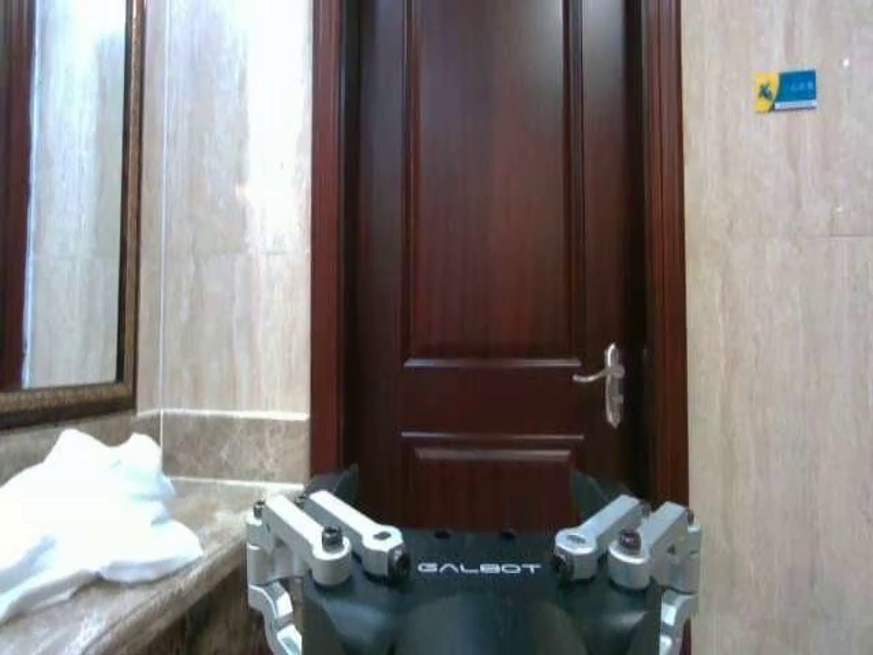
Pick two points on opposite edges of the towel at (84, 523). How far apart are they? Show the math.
Actual span ≈ 20.3 cm
Opposite edges: (60, 436), (99, 578)
Apparent span = √((99 - 60)² + (578 - 436)²) = 147 px
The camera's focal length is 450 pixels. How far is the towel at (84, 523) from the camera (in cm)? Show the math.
Depth = focal length × actual span / apparent span = 450 × 20.3 / 147 = 62.1 cm
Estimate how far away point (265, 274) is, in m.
1.051
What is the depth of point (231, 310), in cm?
105.4
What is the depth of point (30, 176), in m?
1.110
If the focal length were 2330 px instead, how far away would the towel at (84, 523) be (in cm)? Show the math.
Depth = focal length × actual span / apparent span = 2330 × 20.3 / 147 = 321.8 cm
